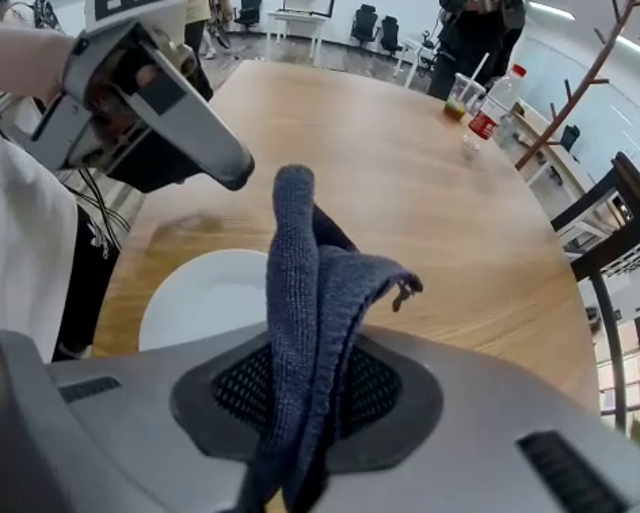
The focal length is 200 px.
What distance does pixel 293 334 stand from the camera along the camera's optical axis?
7.8 cm

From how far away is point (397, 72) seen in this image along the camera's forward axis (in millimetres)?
2786

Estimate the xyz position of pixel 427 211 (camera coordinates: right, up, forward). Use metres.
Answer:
(0.148, 0.058, 0.259)

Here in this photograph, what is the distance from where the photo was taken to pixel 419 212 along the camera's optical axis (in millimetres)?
255

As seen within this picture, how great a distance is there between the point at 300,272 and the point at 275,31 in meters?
5.84

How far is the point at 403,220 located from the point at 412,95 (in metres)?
0.51

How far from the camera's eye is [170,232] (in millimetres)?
178

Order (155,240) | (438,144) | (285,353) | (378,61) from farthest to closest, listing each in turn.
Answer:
(378,61) → (438,144) → (155,240) → (285,353)

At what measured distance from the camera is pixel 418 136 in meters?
0.35

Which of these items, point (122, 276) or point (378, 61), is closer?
point (122, 276)

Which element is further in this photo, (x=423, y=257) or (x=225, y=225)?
(x=423, y=257)

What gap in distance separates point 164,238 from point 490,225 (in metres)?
0.44

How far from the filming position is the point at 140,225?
0.17 metres

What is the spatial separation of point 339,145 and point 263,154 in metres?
0.12

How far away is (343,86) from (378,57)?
211.53 inches

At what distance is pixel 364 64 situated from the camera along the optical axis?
2.88m

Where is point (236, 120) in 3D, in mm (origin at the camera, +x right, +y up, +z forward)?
(-134, 216, 268)

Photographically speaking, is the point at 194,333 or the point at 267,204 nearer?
the point at 194,333

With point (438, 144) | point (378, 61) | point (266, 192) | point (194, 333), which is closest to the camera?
point (194, 333)

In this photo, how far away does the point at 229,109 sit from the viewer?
280 millimetres

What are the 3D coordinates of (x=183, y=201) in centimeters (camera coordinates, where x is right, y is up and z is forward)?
(-15.1, 5.7, 19.4)

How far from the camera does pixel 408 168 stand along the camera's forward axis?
29.1cm

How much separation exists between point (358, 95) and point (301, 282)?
0.49 meters
